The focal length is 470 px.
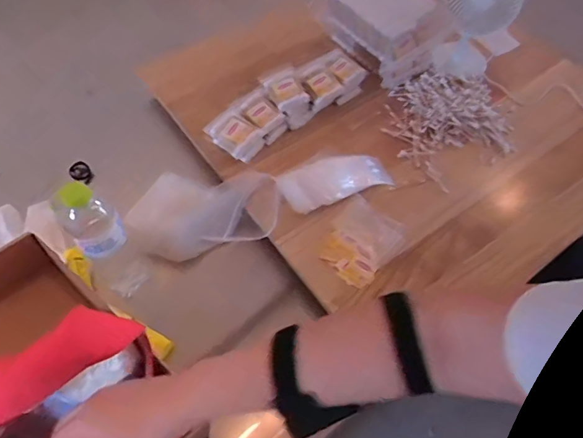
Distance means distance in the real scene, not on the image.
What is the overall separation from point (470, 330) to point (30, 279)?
653 millimetres

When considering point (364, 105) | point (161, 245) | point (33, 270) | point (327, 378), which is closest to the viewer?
point (327, 378)

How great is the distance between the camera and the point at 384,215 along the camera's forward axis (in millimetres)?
760

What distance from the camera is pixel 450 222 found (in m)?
0.765

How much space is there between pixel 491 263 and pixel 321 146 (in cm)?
36.3

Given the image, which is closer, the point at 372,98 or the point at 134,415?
the point at 134,415

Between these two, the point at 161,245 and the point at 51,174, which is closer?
the point at 161,245

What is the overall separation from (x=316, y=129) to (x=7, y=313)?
55.9 cm

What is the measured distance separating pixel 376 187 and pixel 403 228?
0.083 metres

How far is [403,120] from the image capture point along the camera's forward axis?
2.846 feet

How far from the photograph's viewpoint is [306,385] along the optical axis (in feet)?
1.265

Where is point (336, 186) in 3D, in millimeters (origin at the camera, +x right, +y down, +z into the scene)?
(73, -53, 757)

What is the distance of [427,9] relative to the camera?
0.853 metres

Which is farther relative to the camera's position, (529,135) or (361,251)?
(529,135)

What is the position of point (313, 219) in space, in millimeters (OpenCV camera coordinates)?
(36, 0, 737)

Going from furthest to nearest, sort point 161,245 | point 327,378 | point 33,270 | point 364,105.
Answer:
point 364,105 → point 161,245 → point 33,270 → point 327,378

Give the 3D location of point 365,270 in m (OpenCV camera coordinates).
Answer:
(0.115, 0.080, 0.712)

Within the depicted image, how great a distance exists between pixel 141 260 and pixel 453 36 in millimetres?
710

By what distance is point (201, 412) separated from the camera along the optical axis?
1.305 ft

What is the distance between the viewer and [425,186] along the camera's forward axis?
789 mm

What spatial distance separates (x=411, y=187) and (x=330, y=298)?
9.77 inches

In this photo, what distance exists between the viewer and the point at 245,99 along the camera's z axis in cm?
83.4

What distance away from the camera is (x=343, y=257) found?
0.718m
